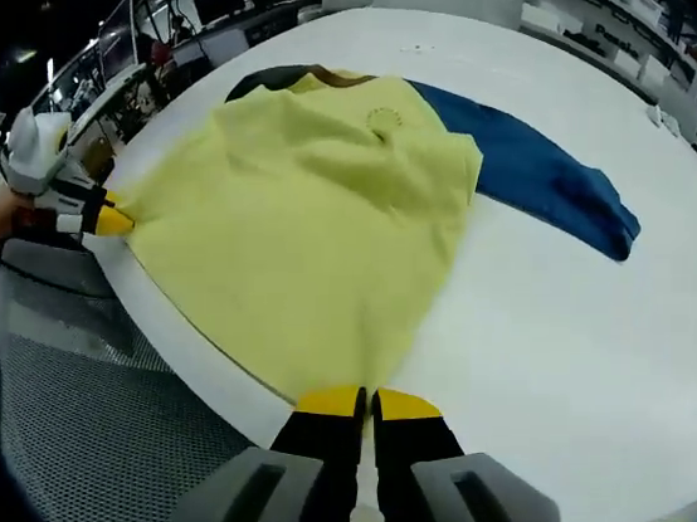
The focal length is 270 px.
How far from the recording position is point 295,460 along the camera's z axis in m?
0.06

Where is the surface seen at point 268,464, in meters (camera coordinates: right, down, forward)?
(-0.022, 0.053, 0.052)

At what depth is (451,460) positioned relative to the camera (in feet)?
0.18

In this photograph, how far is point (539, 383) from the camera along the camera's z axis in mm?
138

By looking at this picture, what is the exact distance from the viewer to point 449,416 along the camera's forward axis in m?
0.14

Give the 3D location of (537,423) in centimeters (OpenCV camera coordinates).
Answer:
(13.1, 11.4, 12.4)

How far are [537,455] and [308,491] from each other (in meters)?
0.17

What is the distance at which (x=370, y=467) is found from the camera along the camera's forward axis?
127mm

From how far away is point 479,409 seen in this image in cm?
14.0

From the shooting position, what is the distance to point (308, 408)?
87mm

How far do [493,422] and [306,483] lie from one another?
0.15 m

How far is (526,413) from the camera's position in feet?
0.43

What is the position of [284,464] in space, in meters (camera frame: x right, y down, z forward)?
(-0.018, 0.054, 0.054)

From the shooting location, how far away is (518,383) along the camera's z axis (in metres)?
0.14
